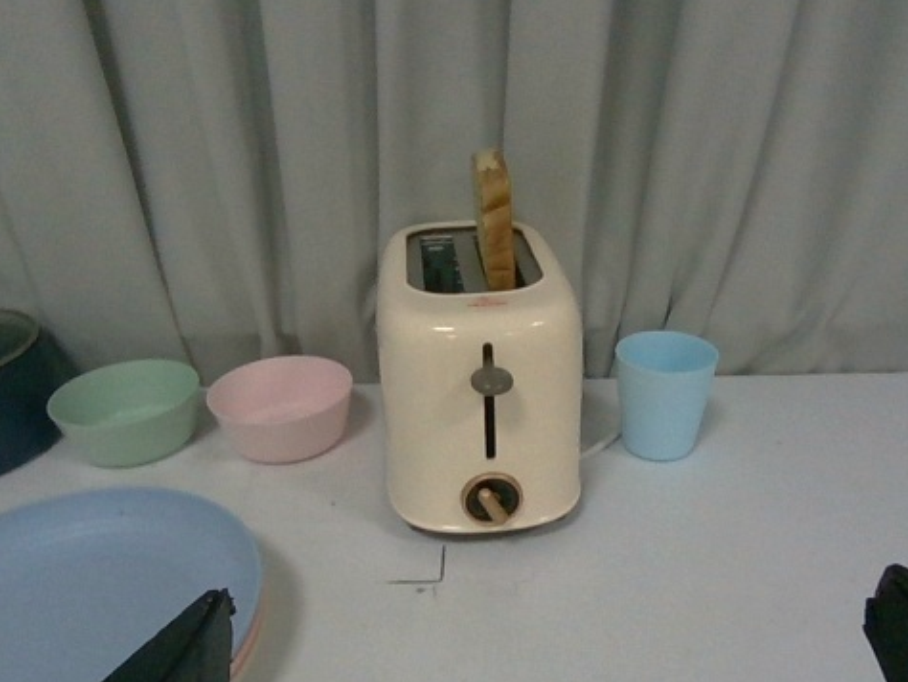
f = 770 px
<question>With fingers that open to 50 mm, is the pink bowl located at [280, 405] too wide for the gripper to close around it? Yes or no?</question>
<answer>yes</answer>
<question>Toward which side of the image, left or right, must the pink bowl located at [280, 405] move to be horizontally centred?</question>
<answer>right</answer>
